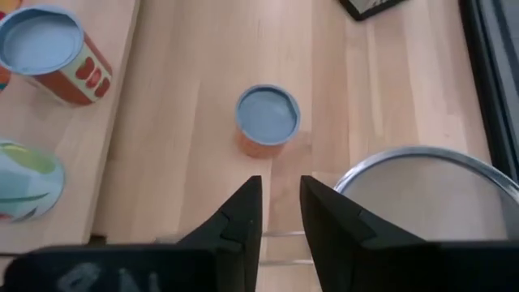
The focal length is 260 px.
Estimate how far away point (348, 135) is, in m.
0.320
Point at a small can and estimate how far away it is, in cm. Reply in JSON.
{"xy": [49, 52], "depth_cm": 20.7}
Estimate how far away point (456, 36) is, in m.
0.392
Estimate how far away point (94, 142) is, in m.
0.239
